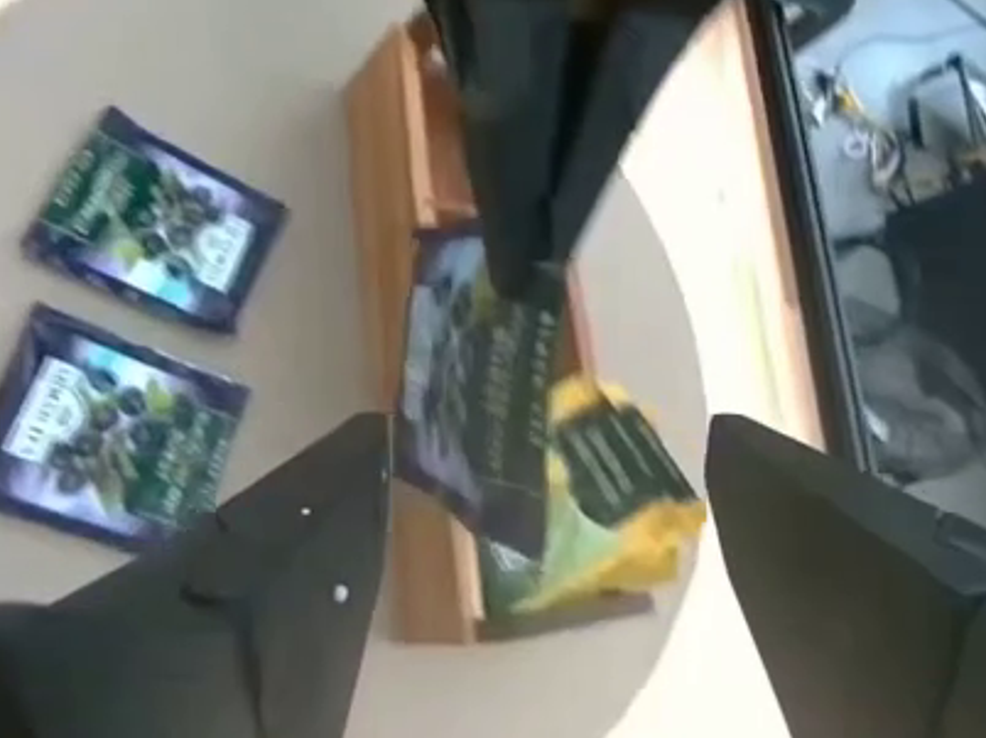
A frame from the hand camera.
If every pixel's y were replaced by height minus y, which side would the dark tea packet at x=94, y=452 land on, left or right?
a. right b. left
b
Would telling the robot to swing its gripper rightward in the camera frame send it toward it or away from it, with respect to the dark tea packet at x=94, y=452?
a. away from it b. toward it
a
